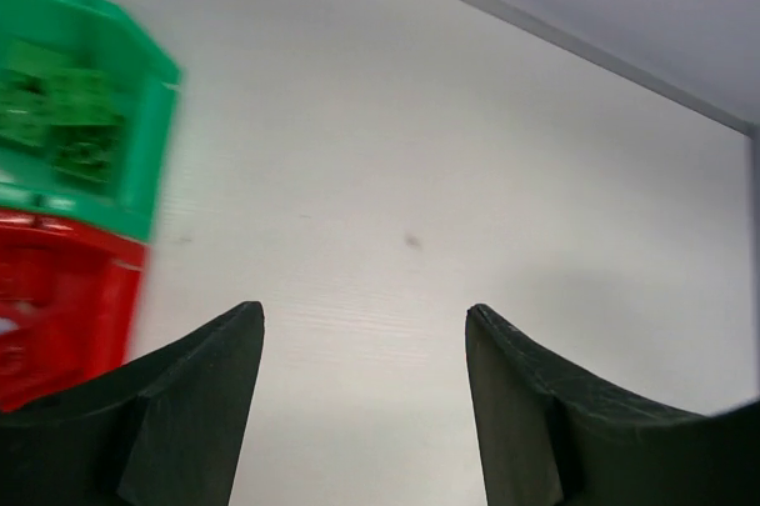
- gripper has to go left to reach the green curved lego located at (x=81, y=88)?
= yes
